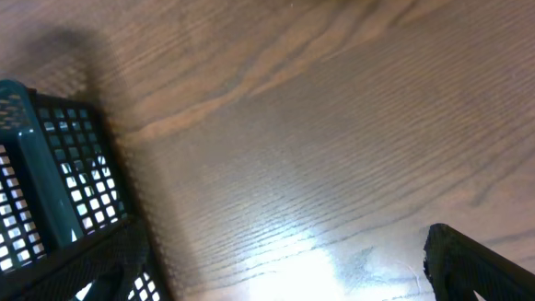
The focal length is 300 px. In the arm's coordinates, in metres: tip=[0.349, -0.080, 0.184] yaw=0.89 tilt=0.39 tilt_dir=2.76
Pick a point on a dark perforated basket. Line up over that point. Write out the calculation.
Dark perforated basket: pixel (60, 193)
Going straight down, the gripper lands at: (309, 160)
Error right in the picture ≈ -0.190 m
Error up in the picture ≈ -0.020 m
Picture right, in the arm's axes = (cos(yaw), sin(yaw)) = (cos(0.89), sin(0.89)) = (0.629, 0.777)
Picture up, in the arm's axes = (-sin(yaw), cos(yaw)) = (-0.777, 0.629)
Move = error right · picture right + error up · picture up = -0.190 · (0.629, 0.777) + (-0.020) · (-0.777, 0.629) = (-0.104, -0.160) m
New position = tip + move = (0.349, -0.080) + (-0.104, -0.160) = (0.245, -0.240) m
Distance to move = √((-0.104)² + (-0.160)²) = 0.191 m
Lined up before the move (within 0.02 m)? 0.191 ≥ 0.02, so no
